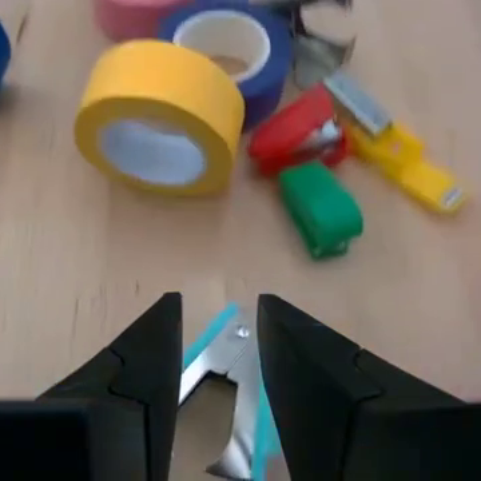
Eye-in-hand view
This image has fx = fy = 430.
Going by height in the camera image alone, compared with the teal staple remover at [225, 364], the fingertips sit higher.
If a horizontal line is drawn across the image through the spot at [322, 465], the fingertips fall above it.
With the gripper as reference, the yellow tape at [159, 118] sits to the left.
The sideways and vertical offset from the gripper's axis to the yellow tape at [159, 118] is 1.8 cm left and 4.3 cm up.
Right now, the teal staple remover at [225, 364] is 5.6 cm from the gripper tips.
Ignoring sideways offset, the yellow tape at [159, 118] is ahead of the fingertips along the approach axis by 5.1 cm.
